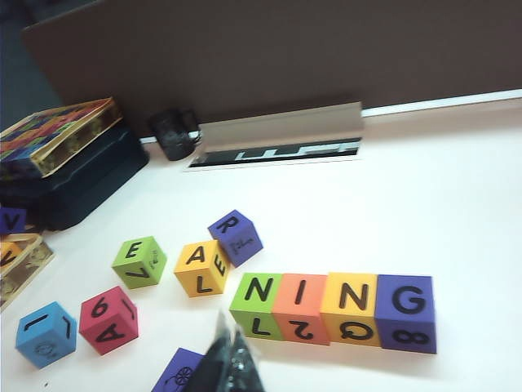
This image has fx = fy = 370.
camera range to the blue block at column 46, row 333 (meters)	0.476
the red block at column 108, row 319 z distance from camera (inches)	18.1
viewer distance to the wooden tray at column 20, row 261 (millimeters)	652
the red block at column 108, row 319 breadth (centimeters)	7.7
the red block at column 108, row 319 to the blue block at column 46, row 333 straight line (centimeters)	9.1
